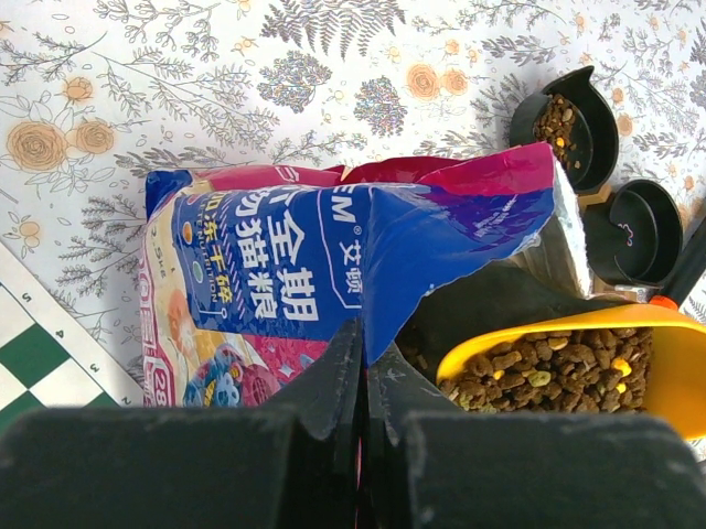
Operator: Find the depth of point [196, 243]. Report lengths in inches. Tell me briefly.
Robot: It's about 9 in away.
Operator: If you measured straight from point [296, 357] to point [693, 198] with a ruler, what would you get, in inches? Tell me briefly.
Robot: Roughly 28 in in a straight line.
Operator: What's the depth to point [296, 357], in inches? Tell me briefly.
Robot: Approximately 7 in.
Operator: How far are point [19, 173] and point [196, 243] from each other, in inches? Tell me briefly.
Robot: About 9 in.
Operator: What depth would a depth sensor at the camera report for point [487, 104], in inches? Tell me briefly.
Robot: Depth: 21 in.
